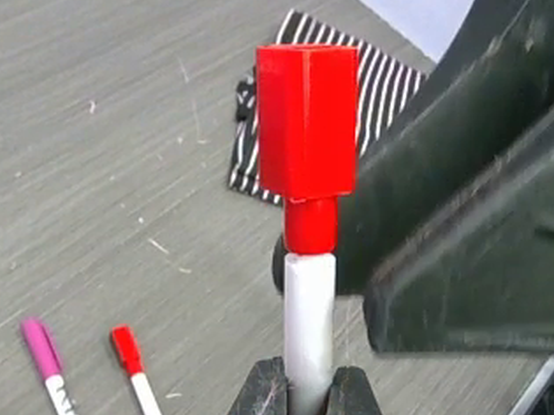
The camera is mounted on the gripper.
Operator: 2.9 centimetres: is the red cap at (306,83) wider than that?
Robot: no
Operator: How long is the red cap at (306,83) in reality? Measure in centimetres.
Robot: 3.3 centimetres
